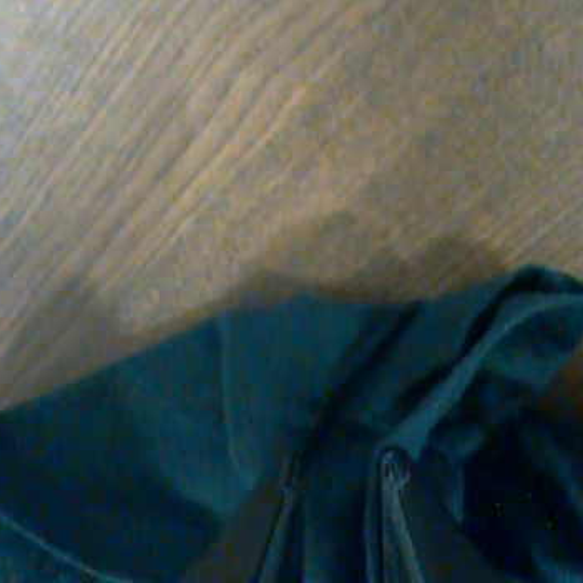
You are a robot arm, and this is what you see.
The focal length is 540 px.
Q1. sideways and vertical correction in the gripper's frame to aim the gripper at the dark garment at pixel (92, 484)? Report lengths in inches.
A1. To center the dark garment at pixel (92, 484) on the tool axis, the gripper moves 2.5in left and 1.3in down.

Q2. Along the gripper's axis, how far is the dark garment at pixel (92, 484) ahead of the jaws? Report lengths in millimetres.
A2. Roughly 30mm ahead of the tips.

